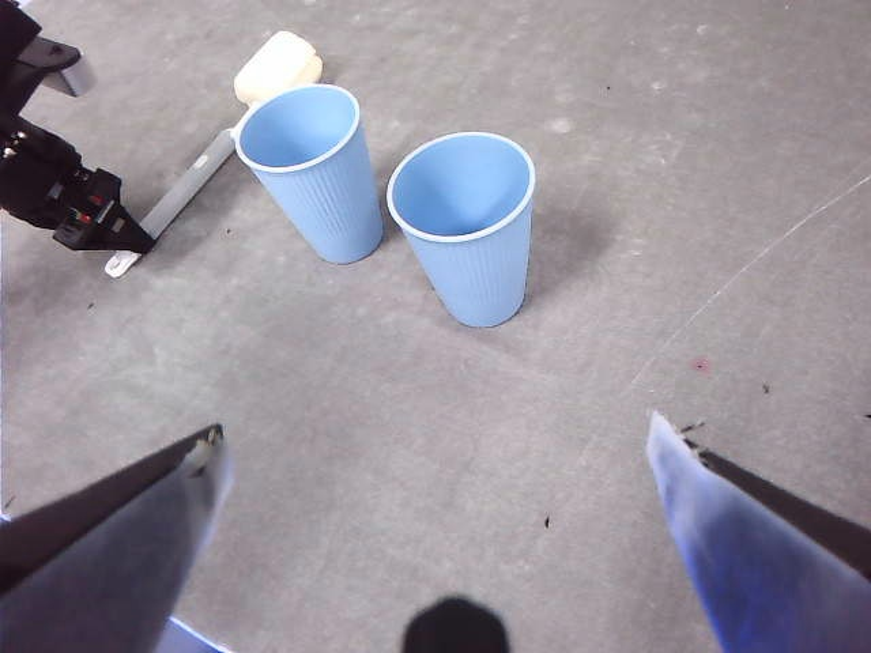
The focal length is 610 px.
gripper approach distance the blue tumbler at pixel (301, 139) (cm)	33.3
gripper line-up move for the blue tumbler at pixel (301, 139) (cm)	10.0 to the left; 3.8 up
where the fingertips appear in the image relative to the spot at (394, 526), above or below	above
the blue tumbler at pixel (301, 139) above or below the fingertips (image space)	above
